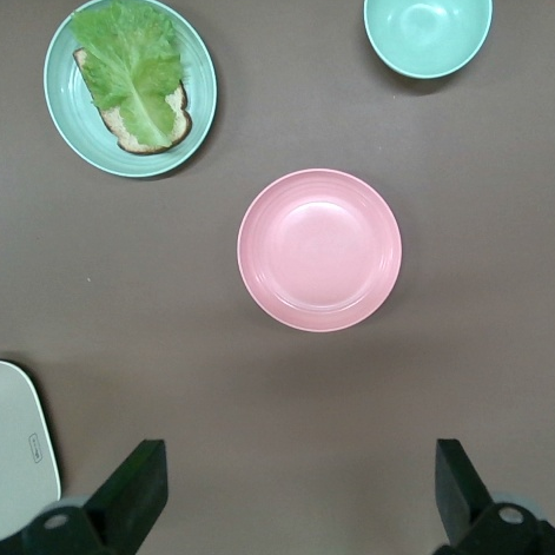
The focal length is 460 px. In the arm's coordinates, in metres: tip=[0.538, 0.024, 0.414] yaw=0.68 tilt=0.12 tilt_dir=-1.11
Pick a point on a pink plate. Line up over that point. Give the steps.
Pink plate: pixel (319, 250)
Where the gripper would land: (331, 260)
Offset right in the picture ≈ -0.015 m
Offset up in the picture ≈ 0.012 m
Picture right, in the arm's axes = (cos(yaw), sin(yaw)) = (cos(0.68), sin(0.68)) = (0.778, 0.629)
Picture up, in the arm's axes = (-sin(yaw), cos(yaw)) = (-0.629, 0.778)
Move = offset right × picture right + offset up × picture up = -0.015 × (0.778, 0.629) + 0.012 × (-0.629, 0.778) = (-0.019, 0.000) m
New position = tip + move = (0.538, 0.024) + (-0.019, 0.000) = (0.519, 0.024) m
Length of the move = √((-0.019)² + 0.000²) = 0.019 m
Lined up already (within 0.02 m)? 0.019 < 0.02, so yes
